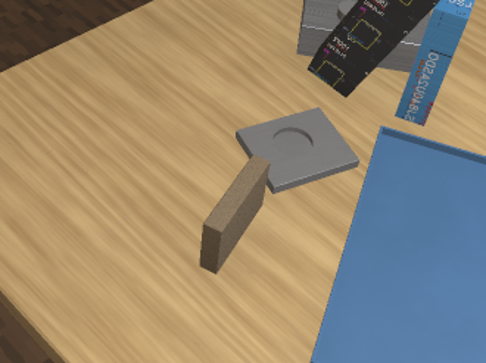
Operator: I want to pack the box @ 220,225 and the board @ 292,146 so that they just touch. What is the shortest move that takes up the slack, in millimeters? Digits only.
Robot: 17
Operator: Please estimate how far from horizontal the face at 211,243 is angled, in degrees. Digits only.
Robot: 90
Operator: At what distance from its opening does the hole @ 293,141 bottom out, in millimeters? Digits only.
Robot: 5
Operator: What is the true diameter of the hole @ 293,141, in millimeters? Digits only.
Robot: 37
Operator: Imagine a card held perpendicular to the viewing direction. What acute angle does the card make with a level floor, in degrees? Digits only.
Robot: 42
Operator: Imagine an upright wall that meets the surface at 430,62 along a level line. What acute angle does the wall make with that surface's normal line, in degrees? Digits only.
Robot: 90
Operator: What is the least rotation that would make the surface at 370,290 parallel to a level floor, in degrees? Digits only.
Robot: 0
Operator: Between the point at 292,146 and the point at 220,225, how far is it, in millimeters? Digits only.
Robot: 163
